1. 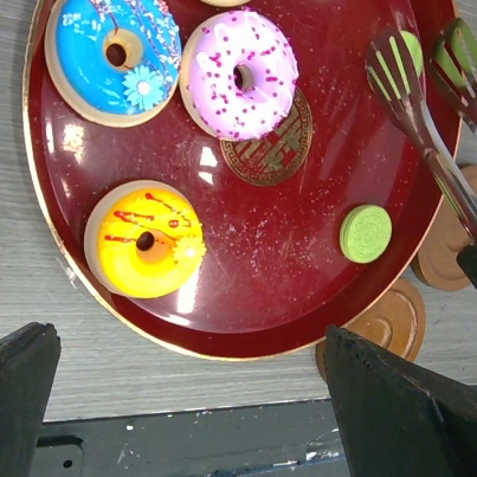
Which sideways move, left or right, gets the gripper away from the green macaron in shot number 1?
left

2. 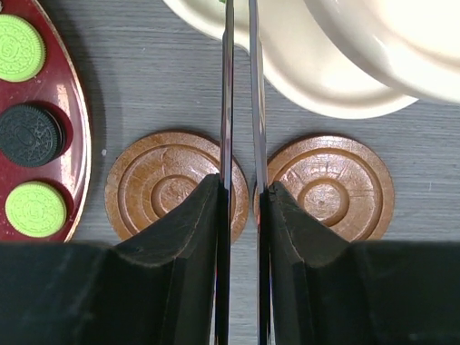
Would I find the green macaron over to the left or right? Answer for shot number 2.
left

